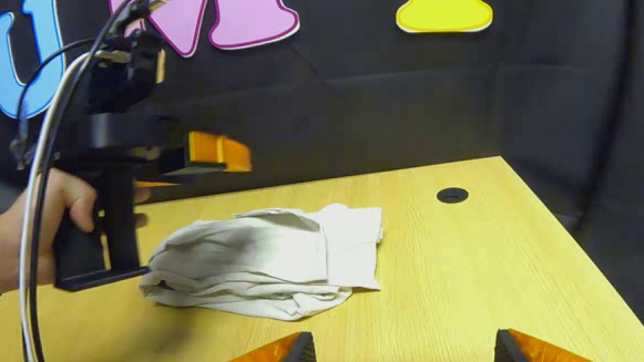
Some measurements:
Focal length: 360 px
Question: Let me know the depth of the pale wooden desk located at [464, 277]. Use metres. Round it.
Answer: 0.40

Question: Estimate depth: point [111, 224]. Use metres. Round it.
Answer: 0.24

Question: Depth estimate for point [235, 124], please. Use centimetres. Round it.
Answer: 65

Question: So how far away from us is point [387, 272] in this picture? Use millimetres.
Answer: 451

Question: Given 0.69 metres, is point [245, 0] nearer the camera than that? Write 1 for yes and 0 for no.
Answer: 1

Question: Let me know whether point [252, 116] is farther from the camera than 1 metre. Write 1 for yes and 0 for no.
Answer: 0

